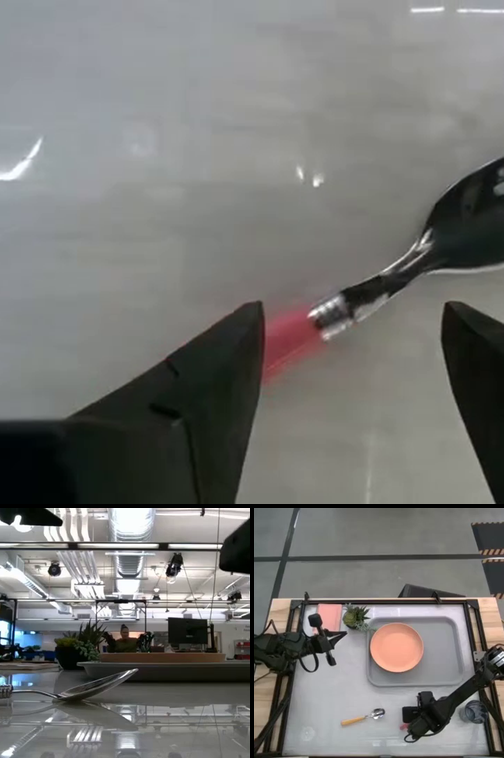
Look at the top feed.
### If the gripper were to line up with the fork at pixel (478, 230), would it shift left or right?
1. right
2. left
1.

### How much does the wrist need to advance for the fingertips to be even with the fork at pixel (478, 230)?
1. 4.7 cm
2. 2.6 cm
2.

